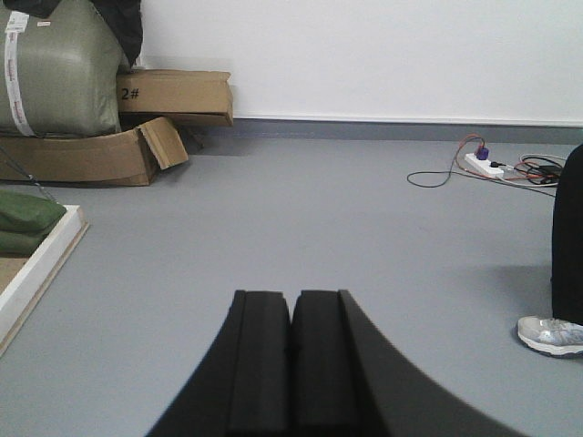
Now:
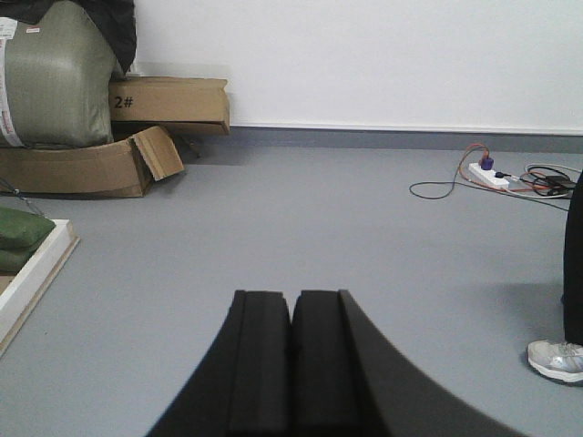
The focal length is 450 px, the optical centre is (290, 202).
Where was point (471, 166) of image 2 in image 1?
[467, 156]
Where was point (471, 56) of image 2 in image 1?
[467, 49]
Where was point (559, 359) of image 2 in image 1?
[547, 333]
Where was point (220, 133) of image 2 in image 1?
[224, 124]
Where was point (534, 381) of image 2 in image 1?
[523, 354]
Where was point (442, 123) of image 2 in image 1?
[439, 115]
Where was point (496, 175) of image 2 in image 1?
[492, 164]
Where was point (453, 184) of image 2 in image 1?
[449, 173]
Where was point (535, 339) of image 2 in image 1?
[524, 314]
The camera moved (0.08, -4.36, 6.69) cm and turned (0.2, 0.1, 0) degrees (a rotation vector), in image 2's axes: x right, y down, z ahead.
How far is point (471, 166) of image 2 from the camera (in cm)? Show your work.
In image 1: (467, 156)
Lens distortion: small
With the camera's turn undone = (467, 156) rotated by (-0.2, -0.1, 0) degrees = (466, 158)
Parallax in y = 158 - 166 = -8 px, too small to triangulate
Estimated depth ~ 217.7 cm
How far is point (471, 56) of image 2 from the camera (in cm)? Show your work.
In image 1: (467, 49)
Lens distortion: small
With the camera's turn undone = (467, 49) rotated by (-0.2, -0.1, 0) degrees = (466, 51)
Parallax in x = 466 - 471 = -5 px, too small to triangulate
Estimated depth ~ 211.4 cm
